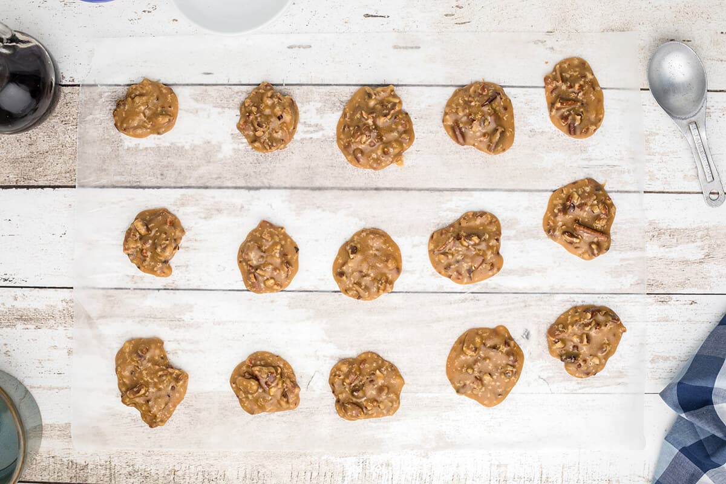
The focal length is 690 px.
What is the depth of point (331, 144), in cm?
50.1
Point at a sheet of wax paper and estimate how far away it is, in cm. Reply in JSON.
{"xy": [337, 212], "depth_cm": 50.0}
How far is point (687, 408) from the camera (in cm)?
49.4
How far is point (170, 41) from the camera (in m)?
0.50
